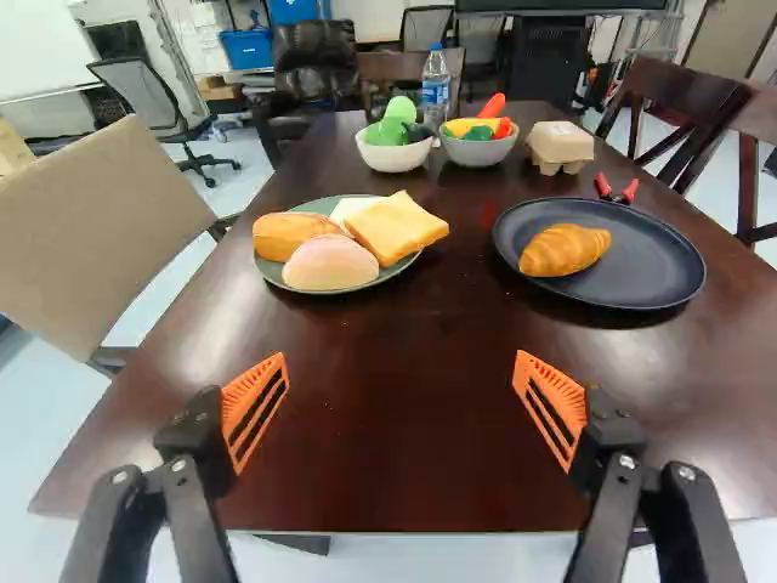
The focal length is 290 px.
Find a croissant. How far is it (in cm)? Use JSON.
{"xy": [566, 249], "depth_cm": 34.1}
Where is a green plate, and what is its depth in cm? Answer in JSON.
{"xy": [374, 275], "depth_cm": 35.7}
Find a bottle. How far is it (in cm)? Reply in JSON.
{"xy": [436, 88], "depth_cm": 62.5}
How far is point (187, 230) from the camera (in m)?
0.69
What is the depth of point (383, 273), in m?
0.37
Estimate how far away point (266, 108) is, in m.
2.19
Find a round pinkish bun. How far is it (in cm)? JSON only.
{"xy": [330, 264], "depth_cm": 33.1}
